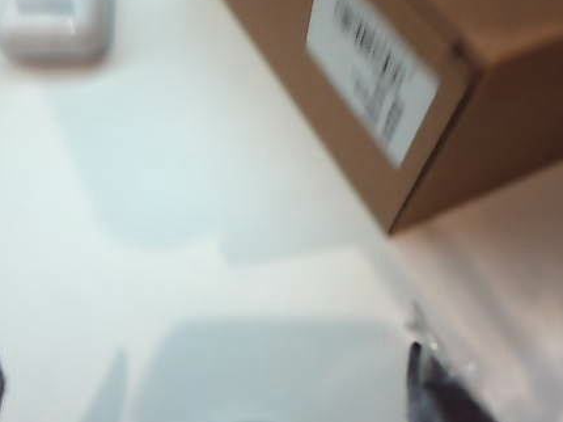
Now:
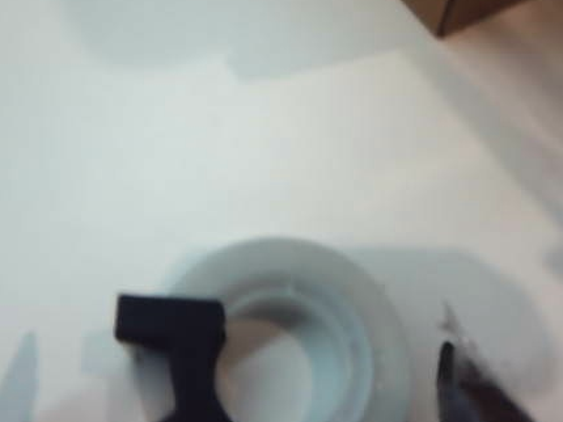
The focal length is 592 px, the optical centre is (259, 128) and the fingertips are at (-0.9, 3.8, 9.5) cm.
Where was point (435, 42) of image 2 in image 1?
[385, 240]
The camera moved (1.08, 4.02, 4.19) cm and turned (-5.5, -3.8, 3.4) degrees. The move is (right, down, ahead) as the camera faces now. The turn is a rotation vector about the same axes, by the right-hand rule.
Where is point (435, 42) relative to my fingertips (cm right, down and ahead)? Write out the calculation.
Match in image 1: (385, 240)
Lens distortion: small
Corrected for the turn = (385, 240) rotated by (5.5, 3.8, -3.4) degrees = (430, 175)
Disparity in y = 175 − 42 = 133 px
Pixels from centre = 175 − 128 = 47 px
Depth = (focal length × move down − pixels from centre × move ahead) / disparity = (592 × 4.02 − 47 × 4.19) / 133 = (2379.84 − 196.93) / 133 = 2182.91 / 133 = 16.4 cm
Right of the camera = (x − centre x) × depth / focal length = (435 − 259) × 16.4 / 592 = 4.9 cm
Down from the camera = (y − centre y) × depth / focal length = (42 − 128) × 16.4 / 592 = -2.4 cm
From the fingertips = (right, down, depth) − fingertips = (4.9, -2.4, 16.4) − (-0.9, 3.8, 9.5) = (5.8, -6.2, 6.9) cm
Between the fingers? no
